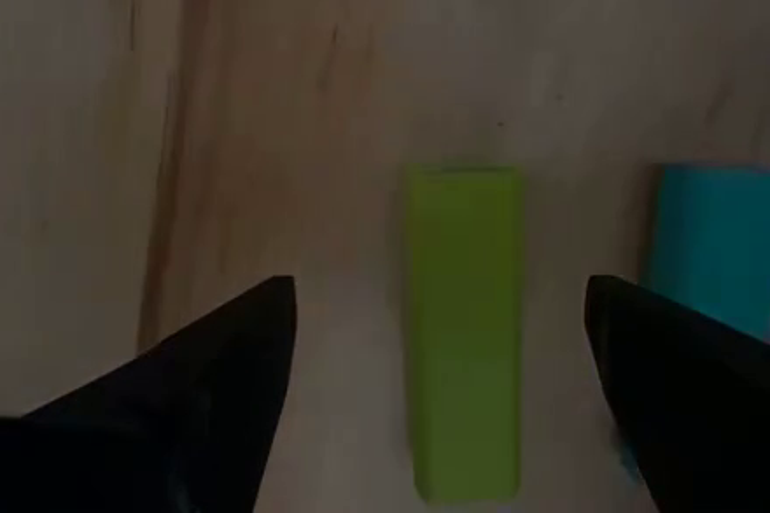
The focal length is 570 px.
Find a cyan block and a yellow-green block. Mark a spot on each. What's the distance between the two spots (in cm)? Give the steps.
Cyan block: at (718, 251), depth ≈ 12.1 cm
Yellow-green block: at (464, 330), depth ≈ 12.2 cm
Gap in the image plane ≈ 5.7 cm
Depth gap = 12.2 − 12.1 = 0.1 cm
Straight-line distance = √(gap in the image plane² + depth gap²) = √(5.7² + 0.1²) = 5.7 cm
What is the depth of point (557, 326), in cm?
13.9
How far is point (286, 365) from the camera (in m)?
0.10
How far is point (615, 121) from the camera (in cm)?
13.0
